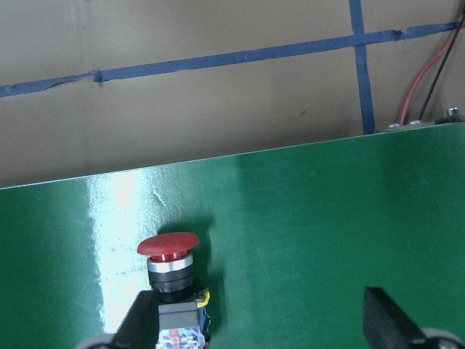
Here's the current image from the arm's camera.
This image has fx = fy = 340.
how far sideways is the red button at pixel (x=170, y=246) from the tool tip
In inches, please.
Estimate: 2.1 in left.
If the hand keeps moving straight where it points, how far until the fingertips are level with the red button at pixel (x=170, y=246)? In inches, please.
2.4 in along the approach axis.
